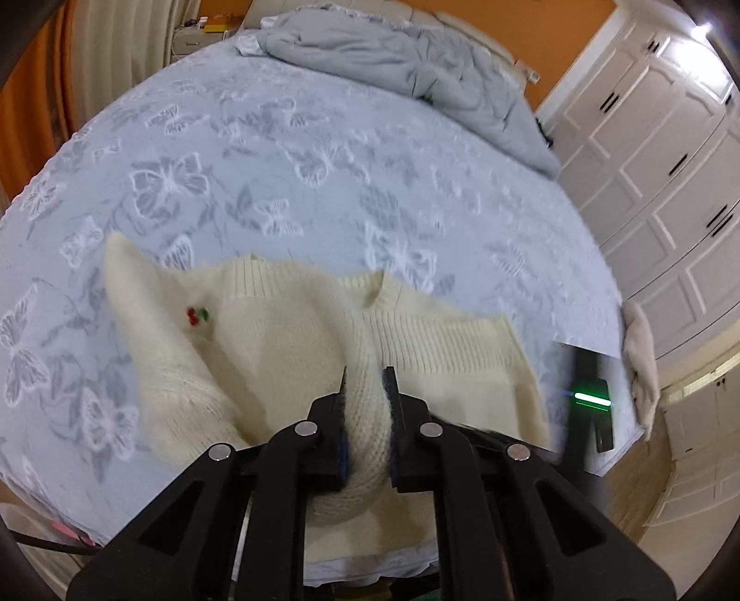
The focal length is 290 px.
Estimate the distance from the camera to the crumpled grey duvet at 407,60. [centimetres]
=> 83.6 centimetres
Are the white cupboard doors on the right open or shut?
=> The white cupboard doors are shut.
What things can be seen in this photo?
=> A bed with a butterfly-patterned cover, a cream knitted garment, a bunched-up grey cover, white cupboards, curtains, an orange wall and black gripper parts are in view.
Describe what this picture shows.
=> A black gripper is holding part of a cream knitted garment over a bed in a bedroom with white cupboards and an orange wall.
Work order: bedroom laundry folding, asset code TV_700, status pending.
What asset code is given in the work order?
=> TV_700
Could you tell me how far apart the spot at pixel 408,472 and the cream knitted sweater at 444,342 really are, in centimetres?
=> 25.9 centimetres
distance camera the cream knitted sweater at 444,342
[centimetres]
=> 31.3 centimetres
